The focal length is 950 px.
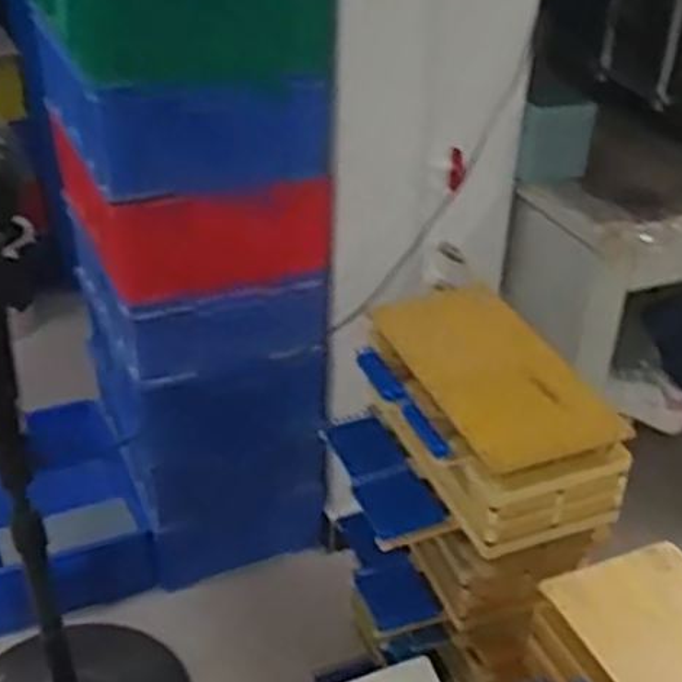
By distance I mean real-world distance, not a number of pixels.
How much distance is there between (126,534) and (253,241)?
0.58 meters

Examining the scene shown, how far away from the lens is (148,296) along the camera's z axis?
151.6 centimetres

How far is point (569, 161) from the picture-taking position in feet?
5.36

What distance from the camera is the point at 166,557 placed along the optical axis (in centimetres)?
176.7

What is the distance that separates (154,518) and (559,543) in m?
0.81

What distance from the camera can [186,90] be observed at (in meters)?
1.40

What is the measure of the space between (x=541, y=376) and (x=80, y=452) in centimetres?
122.3

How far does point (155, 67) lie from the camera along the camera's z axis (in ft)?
4.46

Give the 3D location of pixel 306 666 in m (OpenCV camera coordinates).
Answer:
(-0.064, 0.590, 1.666)

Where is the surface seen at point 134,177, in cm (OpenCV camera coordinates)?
(-29.5, -22.9, 142.5)

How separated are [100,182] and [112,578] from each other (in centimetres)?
72.3

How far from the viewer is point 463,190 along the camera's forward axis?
5.178 ft

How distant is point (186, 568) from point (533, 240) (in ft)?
2.87

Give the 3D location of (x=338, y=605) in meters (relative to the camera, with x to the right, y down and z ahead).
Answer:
(-0.005, 0.501, 1.754)

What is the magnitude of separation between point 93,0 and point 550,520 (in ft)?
2.93

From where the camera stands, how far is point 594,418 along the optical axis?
1.14m

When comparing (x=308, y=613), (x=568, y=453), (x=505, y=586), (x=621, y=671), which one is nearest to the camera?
(x=621, y=671)

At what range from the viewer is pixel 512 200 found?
1664mm

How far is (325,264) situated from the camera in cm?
158.9

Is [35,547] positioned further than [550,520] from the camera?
Yes

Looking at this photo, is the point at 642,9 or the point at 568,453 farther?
the point at 642,9

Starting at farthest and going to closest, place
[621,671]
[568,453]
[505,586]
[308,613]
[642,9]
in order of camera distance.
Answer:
1. [642,9]
2. [308,613]
3. [505,586]
4. [568,453]
5. [621,671]

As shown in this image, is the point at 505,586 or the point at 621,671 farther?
the point at 505,586
